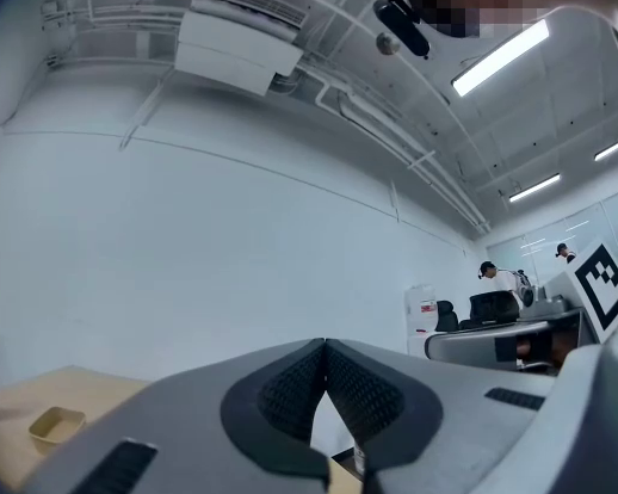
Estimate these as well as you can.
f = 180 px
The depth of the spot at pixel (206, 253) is 0.96m.
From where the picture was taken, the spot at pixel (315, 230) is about 1.38m away.
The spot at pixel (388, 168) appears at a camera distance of 2.42m.
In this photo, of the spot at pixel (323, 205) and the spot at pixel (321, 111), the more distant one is the spot at pixel (321, 111).
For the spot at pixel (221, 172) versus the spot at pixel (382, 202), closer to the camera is the spot at pixel (221, 172).
